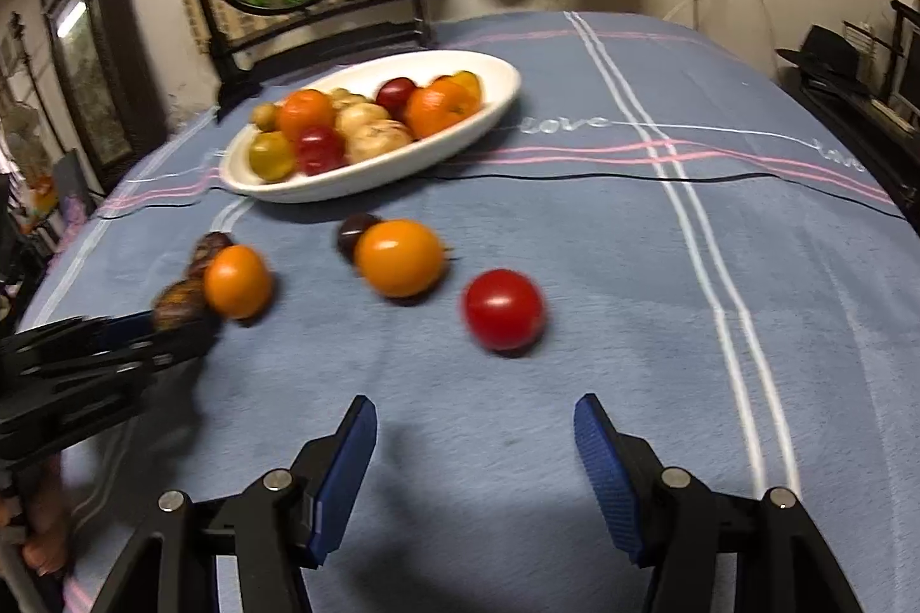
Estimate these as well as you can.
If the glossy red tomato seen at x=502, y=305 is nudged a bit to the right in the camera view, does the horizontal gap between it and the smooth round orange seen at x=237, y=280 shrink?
No
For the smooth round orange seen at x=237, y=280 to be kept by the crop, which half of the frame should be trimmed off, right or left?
Right
